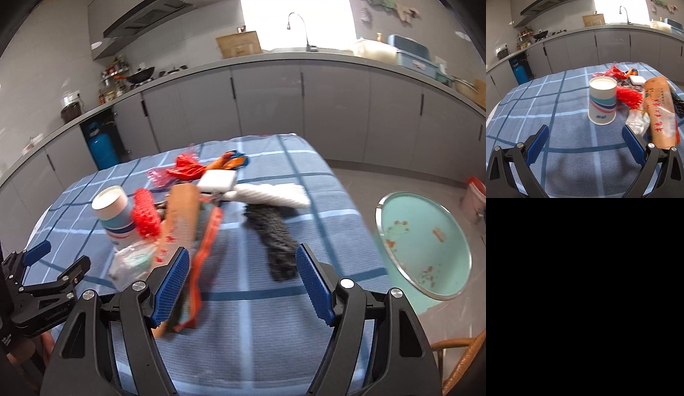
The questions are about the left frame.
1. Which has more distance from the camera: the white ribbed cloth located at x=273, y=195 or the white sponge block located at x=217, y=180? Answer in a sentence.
Looking at the white sponge block located at x=217, y=180 and the white ribbed cloth located at x=273, y=195, the one further back is the white sponge block.
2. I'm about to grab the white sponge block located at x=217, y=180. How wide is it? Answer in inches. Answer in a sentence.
The white sponge block located at x=217, y=180 is approximately 2.4in in width.
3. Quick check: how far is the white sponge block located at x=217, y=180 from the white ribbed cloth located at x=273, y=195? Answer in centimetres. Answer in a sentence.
Measured point to point, the white sponge block located at x=217, y=180 and the white ribbed cloth located at x=273, y=195 are 11.3cm apart.
